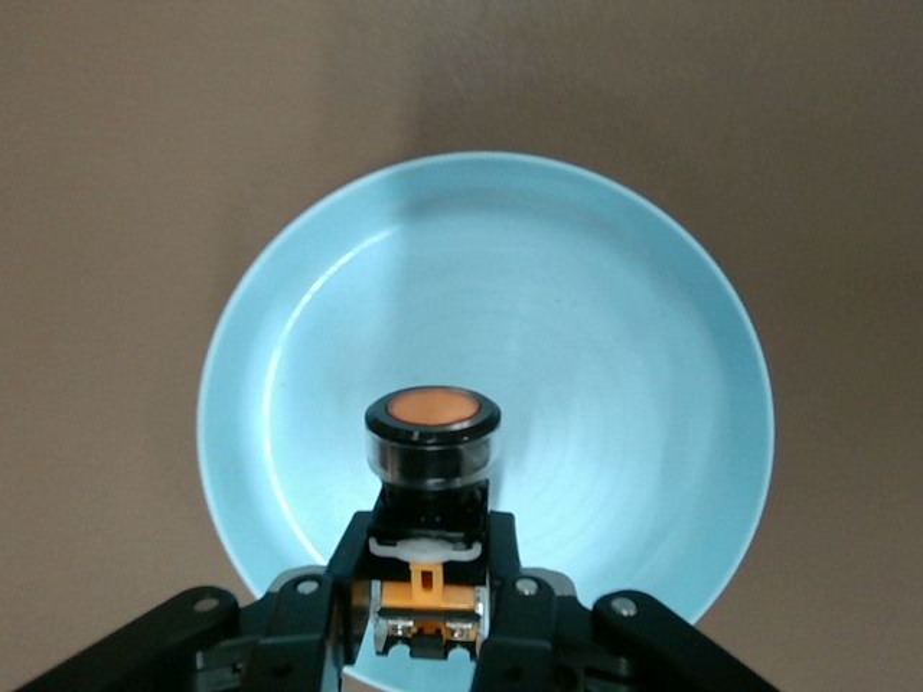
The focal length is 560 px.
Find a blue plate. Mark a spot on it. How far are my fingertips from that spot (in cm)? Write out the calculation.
Where the fingertips would meet: at (430, 563), depth ≈ 16.4 cm
Blue plate: at (514, 277), depth ≈ 18.4 cm
Ahead = object depth - fingertip depth = 18.4 - 16.4 = 2.0 cm
Right of the fingertips ≈ 2.6 cm
Down from the fingertips ≈ -8.7 cm
Straight-line distance = √(ahead² + right² + down²) = √(2.0² + 2.6² + (-8.7)²) = 9.3 cm
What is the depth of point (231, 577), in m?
0.210
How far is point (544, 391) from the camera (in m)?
0.190
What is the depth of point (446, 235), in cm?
18.1
